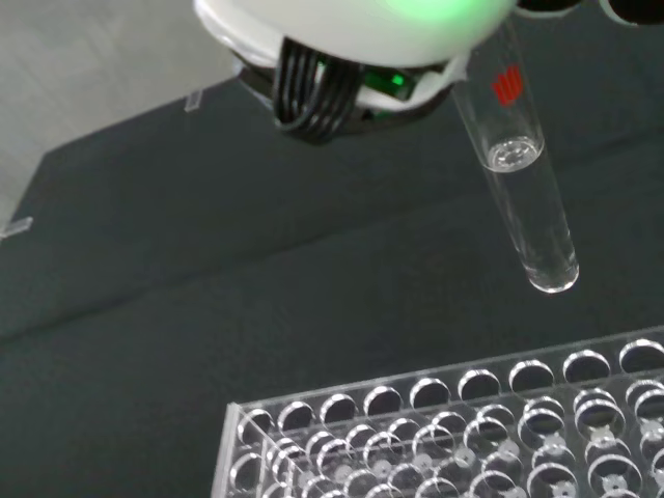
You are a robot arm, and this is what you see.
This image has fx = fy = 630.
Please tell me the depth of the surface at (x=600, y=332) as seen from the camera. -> 14.4 inches
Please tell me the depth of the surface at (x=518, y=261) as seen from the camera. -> 16.5 inches
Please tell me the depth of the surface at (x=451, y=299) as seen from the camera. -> 16.6 inches
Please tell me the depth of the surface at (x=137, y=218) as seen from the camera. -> 25.3 inches
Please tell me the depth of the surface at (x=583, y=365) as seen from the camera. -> 12.0 inches
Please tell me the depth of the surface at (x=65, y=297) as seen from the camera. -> 23.7 inches
